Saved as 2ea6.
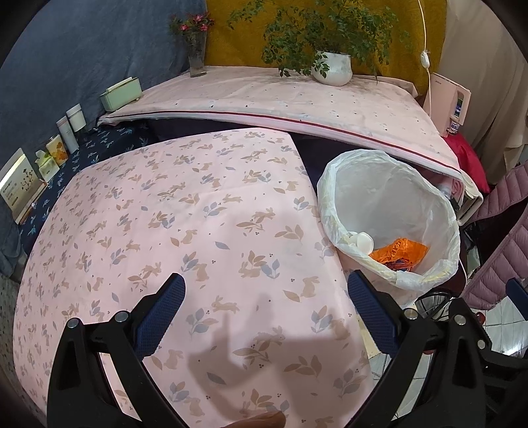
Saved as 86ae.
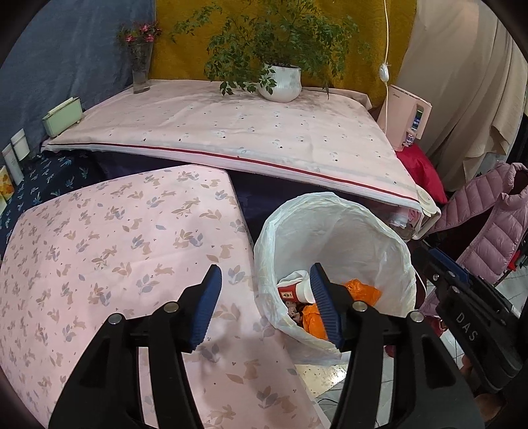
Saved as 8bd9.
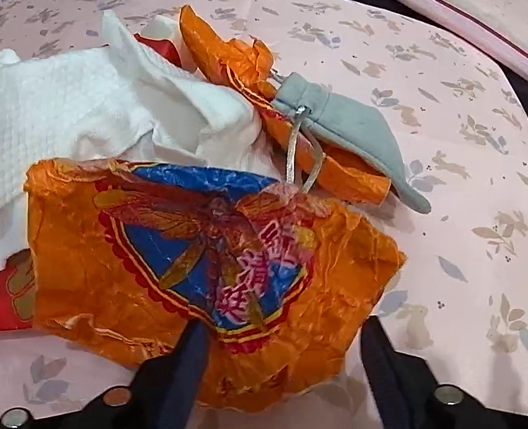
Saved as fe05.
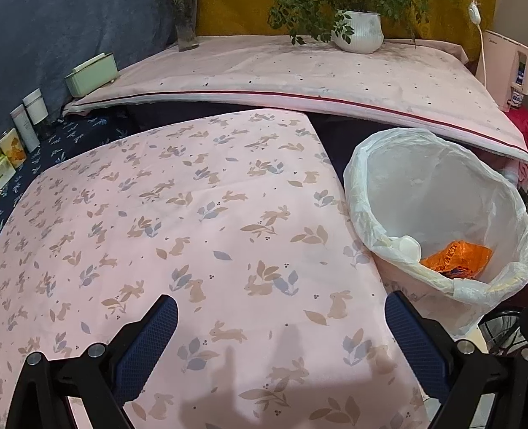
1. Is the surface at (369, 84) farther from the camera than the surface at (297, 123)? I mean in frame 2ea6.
Yep.
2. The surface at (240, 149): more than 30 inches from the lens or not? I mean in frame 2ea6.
Nope.
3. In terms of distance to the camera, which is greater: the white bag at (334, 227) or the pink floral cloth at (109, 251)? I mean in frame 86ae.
The white bag.
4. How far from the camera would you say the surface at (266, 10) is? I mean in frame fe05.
33.9 inches.
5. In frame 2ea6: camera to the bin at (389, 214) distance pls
15.1 inches.
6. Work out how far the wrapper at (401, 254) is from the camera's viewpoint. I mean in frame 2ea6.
12.3 inches.
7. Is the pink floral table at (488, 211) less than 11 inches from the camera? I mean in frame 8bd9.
Yep.
